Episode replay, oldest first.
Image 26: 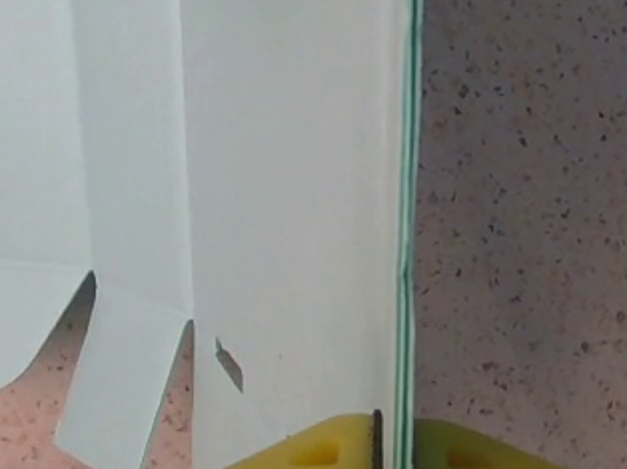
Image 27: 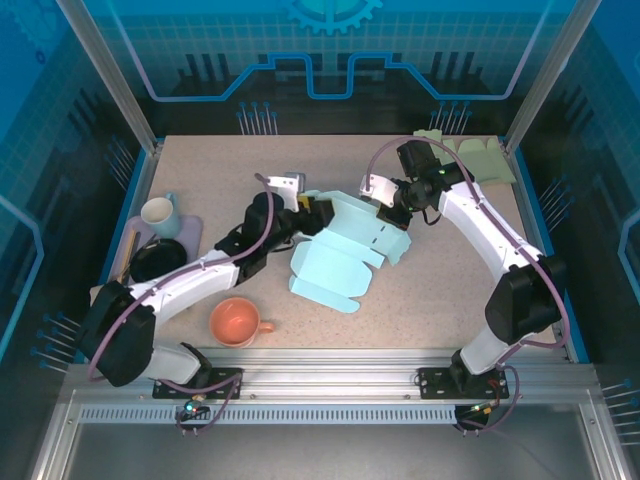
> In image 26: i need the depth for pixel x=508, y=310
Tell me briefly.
The depth is 27.8 centimetres.
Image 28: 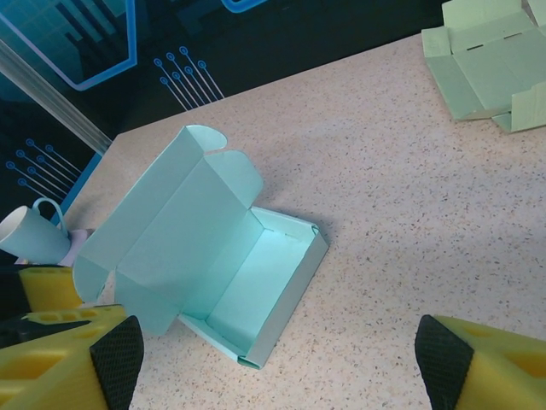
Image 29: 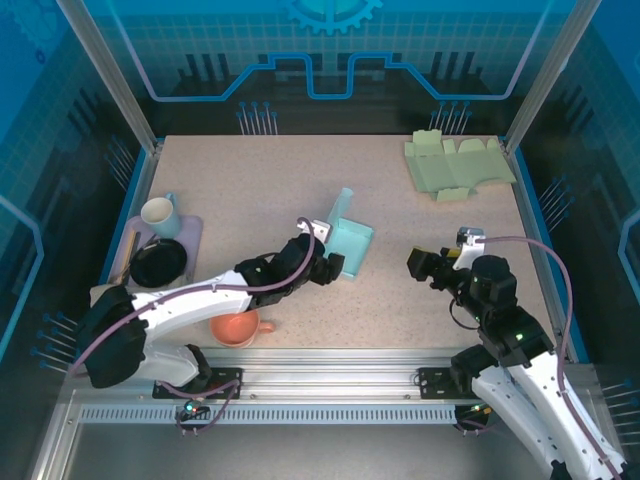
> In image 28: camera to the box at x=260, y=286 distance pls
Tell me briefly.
39.1 centimetres, roughly.
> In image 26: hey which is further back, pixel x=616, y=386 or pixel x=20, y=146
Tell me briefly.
Looks like pixel x=616, y=386.
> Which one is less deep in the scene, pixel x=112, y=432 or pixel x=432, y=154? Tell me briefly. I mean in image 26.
Pixel x=112, y=432 is in front.
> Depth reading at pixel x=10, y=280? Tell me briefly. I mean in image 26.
I'd say 22.9 centimetres.
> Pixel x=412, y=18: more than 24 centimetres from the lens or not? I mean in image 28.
Yes
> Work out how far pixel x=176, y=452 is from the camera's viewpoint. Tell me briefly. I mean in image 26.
The camera is 27.0 centimetres from pixel x=176, y=452.
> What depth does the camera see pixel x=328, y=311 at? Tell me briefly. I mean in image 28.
Close to 33.5 centimetres.
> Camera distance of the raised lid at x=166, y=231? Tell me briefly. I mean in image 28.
Approximately 32.2 centimetres.
